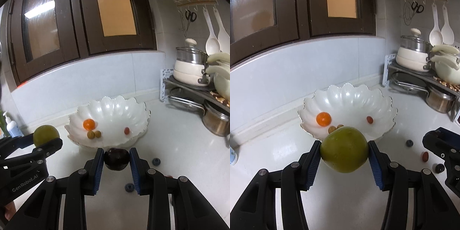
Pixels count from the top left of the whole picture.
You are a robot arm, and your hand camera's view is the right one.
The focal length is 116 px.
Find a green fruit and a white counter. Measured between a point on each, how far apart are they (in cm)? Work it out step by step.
Green fruit: at (344, 149), depth ≈ 9.4 cm
White counter: at (345, 201), depth ≈ 18.8 cm
Offset across the image ≈ 15.3 cm
Depth offset = 18.8 − 9.4 = 9.4 cm
Total distance = √(offset across the image² + depth offset²) = √(15.3² + 9.4²) = 18.0 cm
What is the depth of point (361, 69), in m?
0.495
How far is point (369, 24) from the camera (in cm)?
44.9
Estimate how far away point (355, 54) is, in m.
0.433
